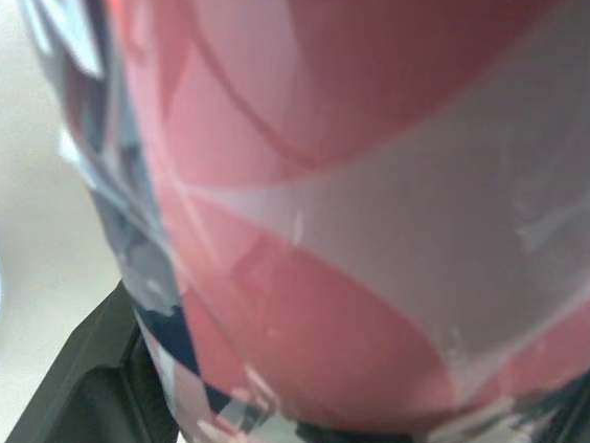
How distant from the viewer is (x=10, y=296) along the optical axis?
109 millimetres

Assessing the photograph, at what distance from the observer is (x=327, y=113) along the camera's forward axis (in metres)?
0.042

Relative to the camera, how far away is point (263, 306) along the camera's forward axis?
5.1 centimetres

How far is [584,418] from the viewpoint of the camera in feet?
0.199

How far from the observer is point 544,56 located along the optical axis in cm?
4.1

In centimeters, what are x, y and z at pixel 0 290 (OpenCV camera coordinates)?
(-7.9, 1.8, 10.9)

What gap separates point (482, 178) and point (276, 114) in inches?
0.92

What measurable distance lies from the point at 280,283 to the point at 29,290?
0.301 feet

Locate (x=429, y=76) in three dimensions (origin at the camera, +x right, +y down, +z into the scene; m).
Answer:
(0.014, -0.015, 0.041)

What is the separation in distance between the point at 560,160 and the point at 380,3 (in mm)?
27

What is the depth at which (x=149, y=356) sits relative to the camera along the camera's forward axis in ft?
0.210

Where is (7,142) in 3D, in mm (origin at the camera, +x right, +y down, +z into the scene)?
(-76, -21, 108)

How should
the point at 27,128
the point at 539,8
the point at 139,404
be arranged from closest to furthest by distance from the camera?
1. the point at 539,8
2. the point at 139,404
3. the point at 27,128

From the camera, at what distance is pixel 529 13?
1.57 inches

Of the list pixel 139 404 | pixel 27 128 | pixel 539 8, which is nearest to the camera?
pixel 539 8

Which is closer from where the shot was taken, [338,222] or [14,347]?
[338,222]

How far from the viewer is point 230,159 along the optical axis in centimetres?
4.5

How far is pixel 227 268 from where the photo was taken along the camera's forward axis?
50mm

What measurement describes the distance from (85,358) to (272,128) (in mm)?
46

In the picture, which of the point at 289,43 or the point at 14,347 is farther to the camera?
the point at 14,347

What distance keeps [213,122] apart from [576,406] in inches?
2.64

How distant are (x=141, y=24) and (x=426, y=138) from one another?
33mm

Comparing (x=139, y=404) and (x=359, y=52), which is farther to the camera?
(x=139, y=404)
